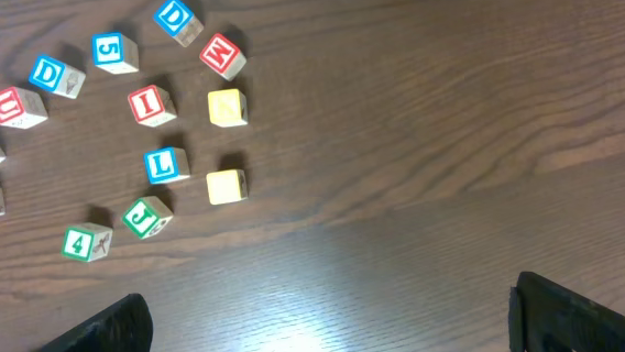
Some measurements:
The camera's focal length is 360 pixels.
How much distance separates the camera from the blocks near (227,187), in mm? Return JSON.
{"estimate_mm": 348}
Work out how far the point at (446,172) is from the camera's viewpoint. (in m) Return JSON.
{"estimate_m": 0.366}
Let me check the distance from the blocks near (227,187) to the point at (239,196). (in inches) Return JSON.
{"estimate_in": 0.6}
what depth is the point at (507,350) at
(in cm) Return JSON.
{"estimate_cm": 36.1}
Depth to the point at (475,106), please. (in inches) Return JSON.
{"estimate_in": 14.3}
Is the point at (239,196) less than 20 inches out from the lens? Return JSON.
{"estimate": true}
